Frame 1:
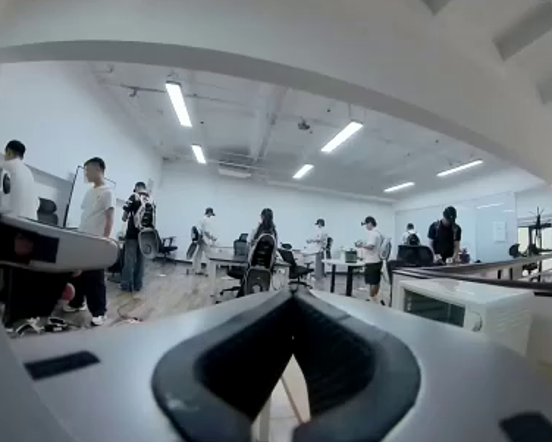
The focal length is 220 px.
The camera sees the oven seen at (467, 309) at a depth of 18 in.
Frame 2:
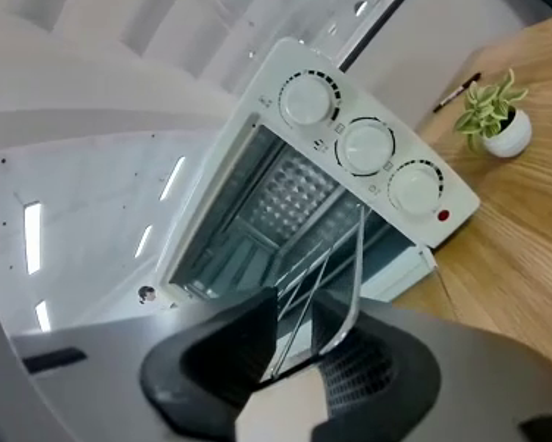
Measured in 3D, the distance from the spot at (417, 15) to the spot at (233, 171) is 25 in.
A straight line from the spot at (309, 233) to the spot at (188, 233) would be 11 in long.
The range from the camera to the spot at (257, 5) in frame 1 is 42 in.
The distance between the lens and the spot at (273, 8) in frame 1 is 43 in.
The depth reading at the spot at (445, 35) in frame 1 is 55 in.
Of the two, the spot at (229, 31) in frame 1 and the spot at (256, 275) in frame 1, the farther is the spot at (256, 275) in frame 1.
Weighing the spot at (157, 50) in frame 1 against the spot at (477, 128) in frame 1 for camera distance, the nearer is the spot at (157, 50) in frame 1.
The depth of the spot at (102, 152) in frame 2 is 121 in.
